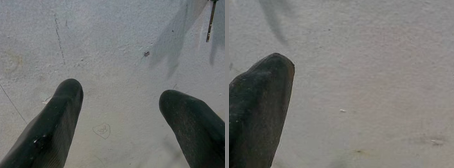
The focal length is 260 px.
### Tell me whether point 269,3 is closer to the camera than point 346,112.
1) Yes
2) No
1

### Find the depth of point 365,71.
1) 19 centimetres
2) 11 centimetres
1

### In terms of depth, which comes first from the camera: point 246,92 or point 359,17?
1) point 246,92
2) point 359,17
1

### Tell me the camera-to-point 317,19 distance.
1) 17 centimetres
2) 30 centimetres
1

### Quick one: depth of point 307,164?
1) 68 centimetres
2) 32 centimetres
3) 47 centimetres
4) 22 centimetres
2

